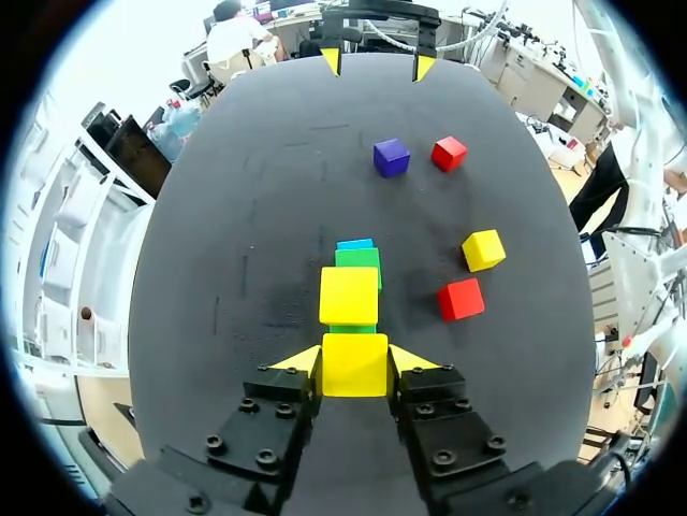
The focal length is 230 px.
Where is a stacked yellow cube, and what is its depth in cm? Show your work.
Pixel: (349, 295)
Endpoints: (348, 267), (348, 326)
Size in the image = 326 - 267 = 59 px
Actual size ~ 3.3 cm
Distance from the camera = focal length * actual size / size in the image = 230 * 3.3 / 59 = 12.9 cm
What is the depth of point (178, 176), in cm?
28.2
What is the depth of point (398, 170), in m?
0.25
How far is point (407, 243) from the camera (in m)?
0.23
